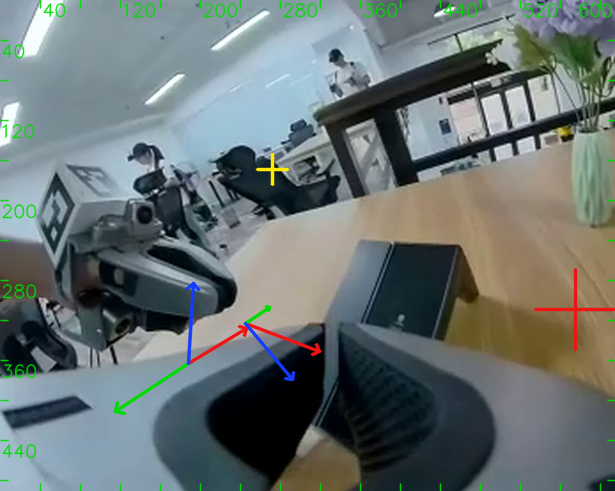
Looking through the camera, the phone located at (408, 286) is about 9.2in away.
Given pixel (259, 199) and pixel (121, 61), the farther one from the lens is pixel (121, 61).
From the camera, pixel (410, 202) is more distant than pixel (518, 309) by 12.4in.
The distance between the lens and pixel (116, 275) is 7.6in.
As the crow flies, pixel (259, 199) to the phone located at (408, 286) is 63.0in.
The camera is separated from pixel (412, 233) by 17.9in.
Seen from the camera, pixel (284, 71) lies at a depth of 166.4in.
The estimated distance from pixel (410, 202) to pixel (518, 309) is 14.0in.
